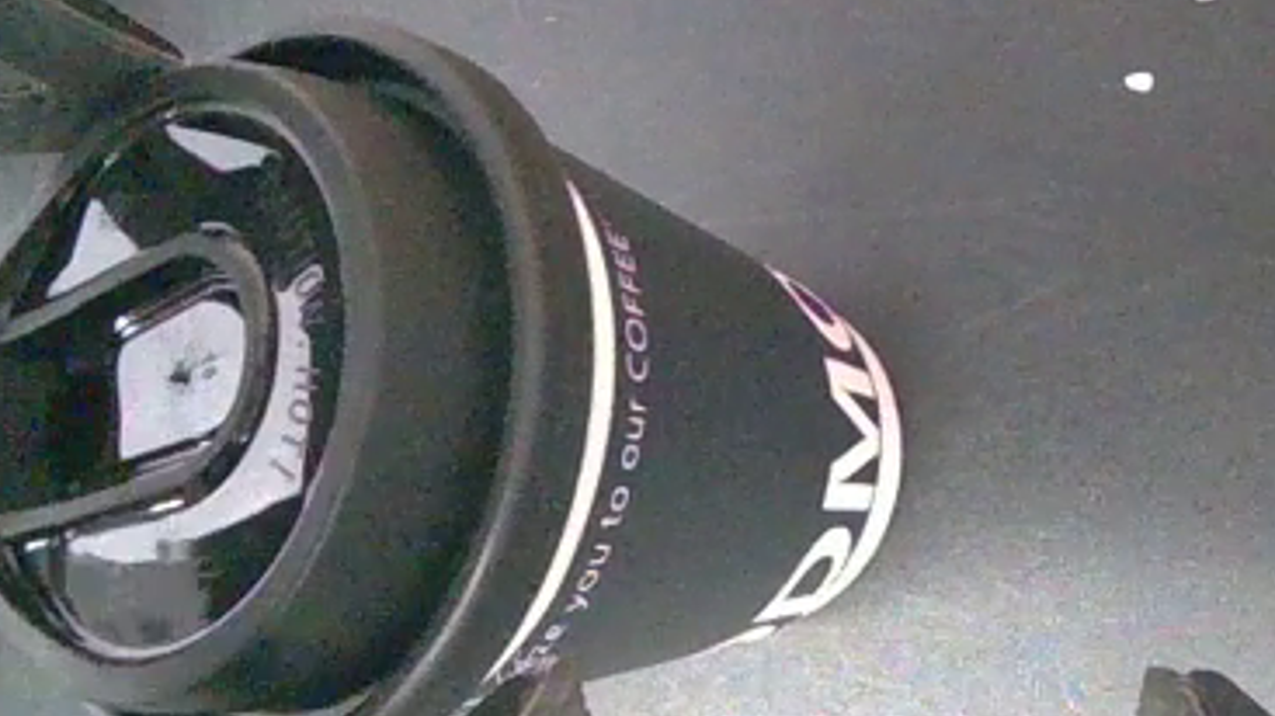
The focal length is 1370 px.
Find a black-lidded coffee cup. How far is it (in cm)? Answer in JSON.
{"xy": [356, 411], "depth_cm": 12.8}
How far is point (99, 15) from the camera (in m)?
0.153
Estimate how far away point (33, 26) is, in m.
0.148
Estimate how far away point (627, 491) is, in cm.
14.9
